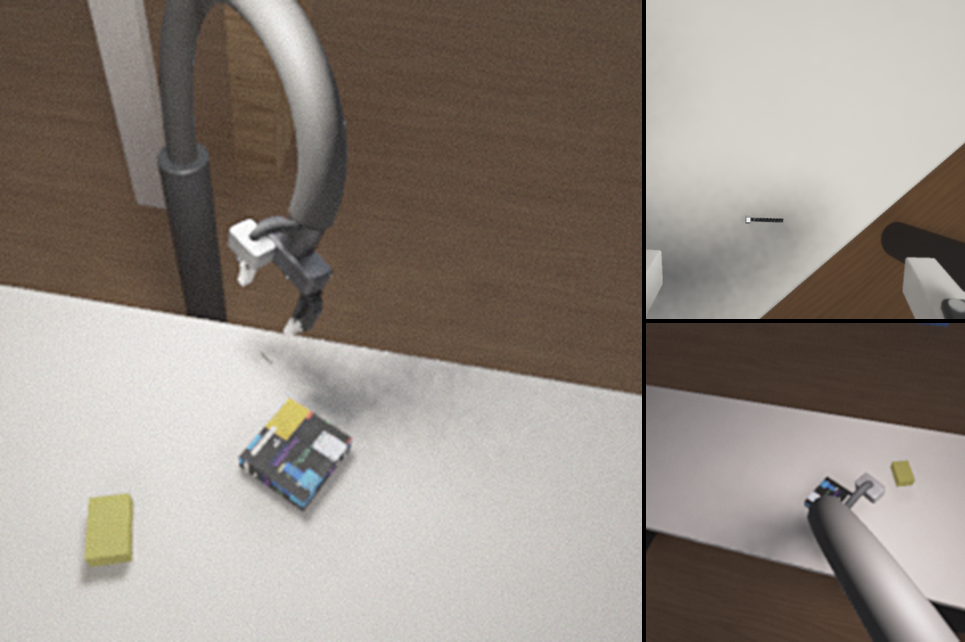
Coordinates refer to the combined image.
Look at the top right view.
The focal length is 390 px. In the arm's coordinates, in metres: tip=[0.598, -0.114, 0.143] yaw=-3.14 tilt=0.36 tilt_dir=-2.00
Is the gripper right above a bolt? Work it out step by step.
Bolt: pixel (763, 219)
Where the gripper would land: (754, 220)
Error right in the picture ≈ 0.005 m
Error up in the picture ≈ 0.001 m
Picture right, in the arm's axes = (cos(yaw), sin(yaw)) = (cos(-3.14), sin(-3.14)) = (-1.000, -0.002)
Picture up, in the arm's axes = (-sin(yaw), cos(yaw)) = (0.002, -1.000)
Move = error right × picture right + error up × picture up = 0.005 × (-1.000, -0.002) + 0.001 × (0.002, -1.000) = (-0.005, -0.001) m
New position = tip + move = (0.598, -0.114) + (-0.005, -0.001) = (0.593, -0.115) m
Distance to move = √((-0.005)² + (-0.001)²) = 0.005 m
Lined up (within 0.02 m)? 0.005 < 0.02, so yes
